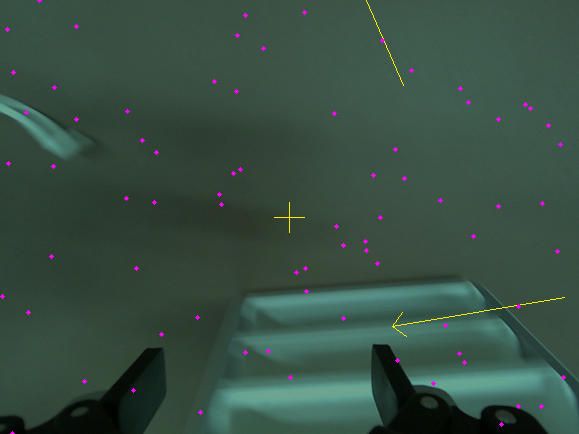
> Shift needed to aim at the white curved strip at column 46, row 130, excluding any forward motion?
Left by 0.231 m and up by 0.135 m
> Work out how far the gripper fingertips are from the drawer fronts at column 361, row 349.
0.189 m
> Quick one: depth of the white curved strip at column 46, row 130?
0.340 m
